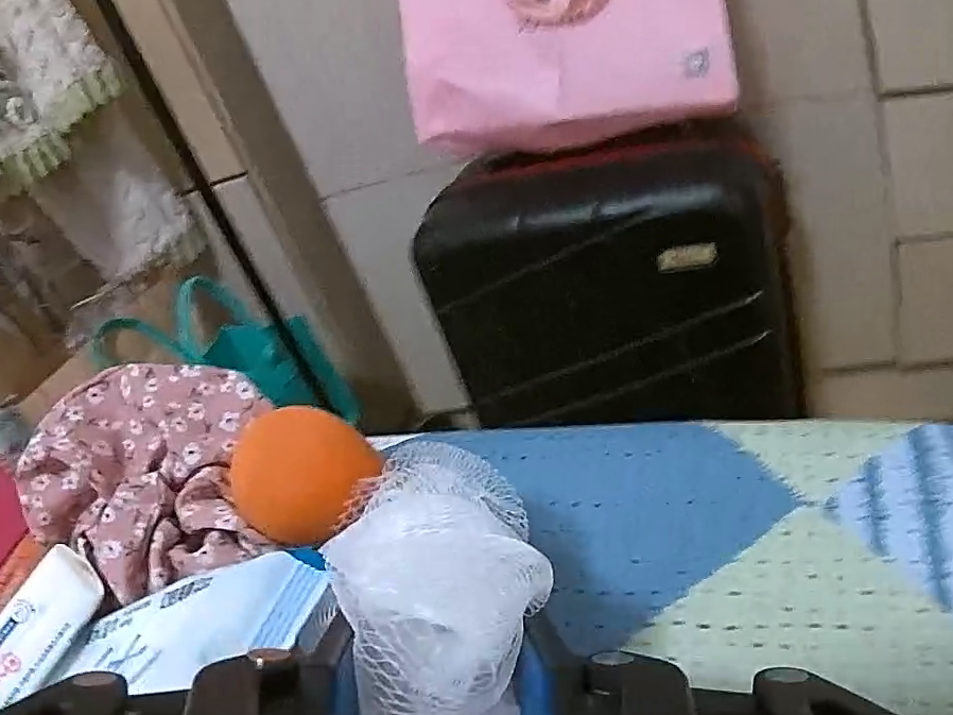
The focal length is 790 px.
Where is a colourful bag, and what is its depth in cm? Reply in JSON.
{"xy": [244, 346], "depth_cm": 114.1}
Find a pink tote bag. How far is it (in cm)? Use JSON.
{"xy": [562, 1], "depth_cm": 63.4}
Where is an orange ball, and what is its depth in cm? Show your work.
Pixel: (297, 465)
Edge pixels: (254, 527), (337, 416)
Size in pixels = sqrt((337 - 254)^2 + (527 - 416)^2) = 139 px
Actual size ≈ 3.9 cm
Depth = focal length * actual size / size in pixels = 790 * 3.9 / 139 = 22.2 cm
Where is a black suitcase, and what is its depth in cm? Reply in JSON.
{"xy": [616, 278], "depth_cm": 69.8}
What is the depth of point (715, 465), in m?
0.214
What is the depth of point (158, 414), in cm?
24.2
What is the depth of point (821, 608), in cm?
16.7
